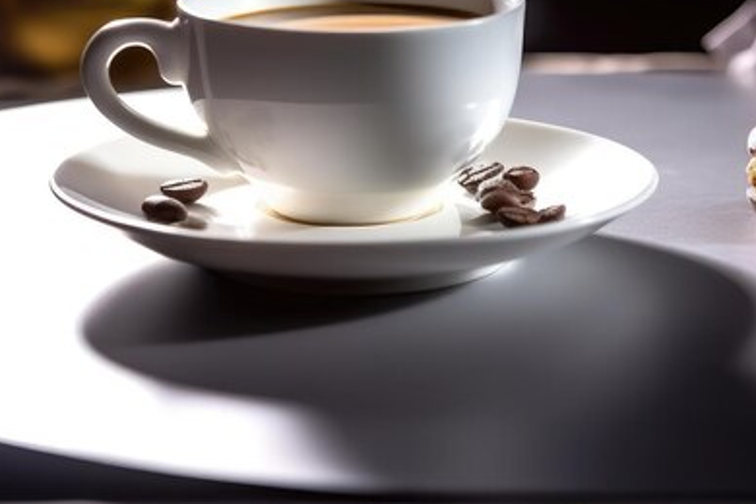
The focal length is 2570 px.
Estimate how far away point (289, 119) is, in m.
0.613
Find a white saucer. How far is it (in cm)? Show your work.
Position in the image: (359, 249)
Edge pixels: (74, 208), (650, 190)
Span in the image = sqrt((650 - 74)^2 + (208 - 190)^2) = 576 px
Real span: about 13.8 cm
Depth = focal length * real span / span in the image = 2570 * 13.8 / 576 = 61.6 cm
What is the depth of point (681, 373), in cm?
56.2
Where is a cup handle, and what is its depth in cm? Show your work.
Position in the image: (169, 70)
Edge pixels: (103, 26), (223, 173)
Span in the image = sqrt((223 - 103)^2 + (173 - 26)^2) = 190 px
Real span: about 4.8 cm
Depth = focal length * real span / span in the image = 2570 * 4.8 / 190 = 64.9 cm
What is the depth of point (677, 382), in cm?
55.6
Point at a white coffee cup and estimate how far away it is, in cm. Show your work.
Position in the image: (330, 90)
Edge pixels: (86, 86), (512, 90)
Span in the image = sqrt((512 - 86)^2 + (90 - 86)^2) = 426 px
Real span: about 10.3 cm
Depth = focal length * real span / span in the image = 2570 * 10.3 / 426 = 62.1 cm
